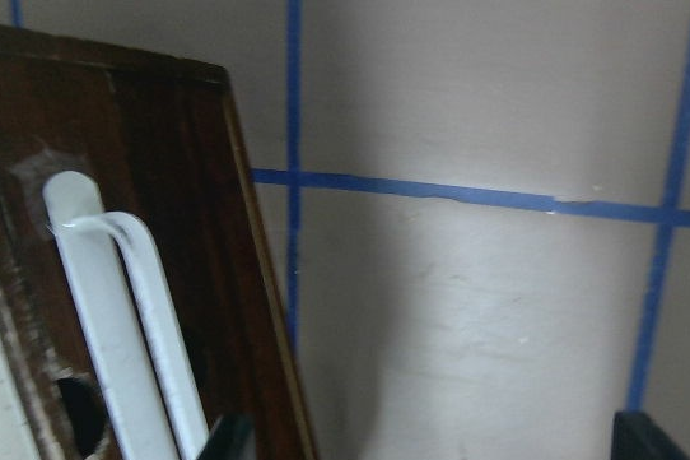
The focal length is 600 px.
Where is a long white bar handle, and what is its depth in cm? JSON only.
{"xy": [85, 231], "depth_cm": 26.7}
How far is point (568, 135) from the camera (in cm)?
34.6
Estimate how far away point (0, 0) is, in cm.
45.0
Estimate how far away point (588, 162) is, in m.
0.347
